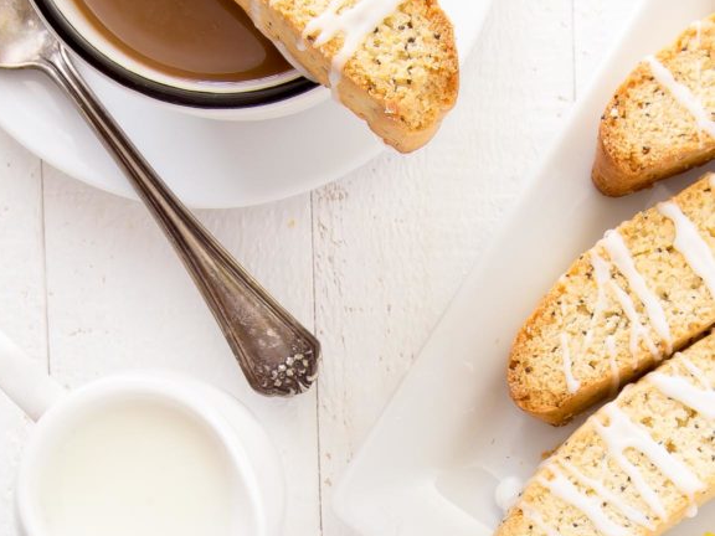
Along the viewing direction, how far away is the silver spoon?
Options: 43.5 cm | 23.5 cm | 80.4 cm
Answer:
43.5 cm
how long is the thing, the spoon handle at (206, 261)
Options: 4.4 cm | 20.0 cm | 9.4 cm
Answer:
9.4 cm
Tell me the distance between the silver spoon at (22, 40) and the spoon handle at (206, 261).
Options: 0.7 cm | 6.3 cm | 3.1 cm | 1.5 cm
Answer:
6.3 cm
